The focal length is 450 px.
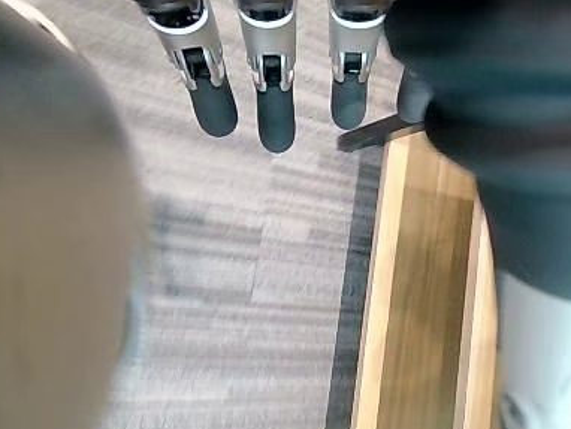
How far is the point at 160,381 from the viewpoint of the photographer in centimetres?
55.6

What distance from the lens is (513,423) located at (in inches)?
3.05

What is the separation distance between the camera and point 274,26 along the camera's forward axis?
122 millimetres

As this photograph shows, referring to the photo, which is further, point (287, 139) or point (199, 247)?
point (199, 247)

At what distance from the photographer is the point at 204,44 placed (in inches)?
5.15

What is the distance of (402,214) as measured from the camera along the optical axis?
0.58m

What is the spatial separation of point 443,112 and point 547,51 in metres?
0.02

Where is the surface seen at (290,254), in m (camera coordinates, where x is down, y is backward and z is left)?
(0.056, -0.631, -0.008)

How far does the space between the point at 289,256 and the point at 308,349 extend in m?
0.14

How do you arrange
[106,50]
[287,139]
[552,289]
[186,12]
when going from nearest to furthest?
[552,289], [186,12], [287,139], [106,50]

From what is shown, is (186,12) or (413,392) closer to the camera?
(186,12)

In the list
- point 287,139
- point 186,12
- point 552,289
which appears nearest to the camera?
point 552,289

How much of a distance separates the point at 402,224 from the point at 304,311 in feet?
0.61

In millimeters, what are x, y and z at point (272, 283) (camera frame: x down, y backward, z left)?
(94, -620, 17)

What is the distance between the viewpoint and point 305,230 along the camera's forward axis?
0.64 m

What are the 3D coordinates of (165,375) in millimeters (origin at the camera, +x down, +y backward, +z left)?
(195, -559, 145)

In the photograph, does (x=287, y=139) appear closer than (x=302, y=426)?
Yes

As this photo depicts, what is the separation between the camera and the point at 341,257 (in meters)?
0.67

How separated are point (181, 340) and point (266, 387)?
138mm

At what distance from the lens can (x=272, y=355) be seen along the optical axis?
0.62m

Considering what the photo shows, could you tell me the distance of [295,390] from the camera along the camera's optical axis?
2.074 ft

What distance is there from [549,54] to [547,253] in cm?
2.8

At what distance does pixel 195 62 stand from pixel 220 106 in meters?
0.02
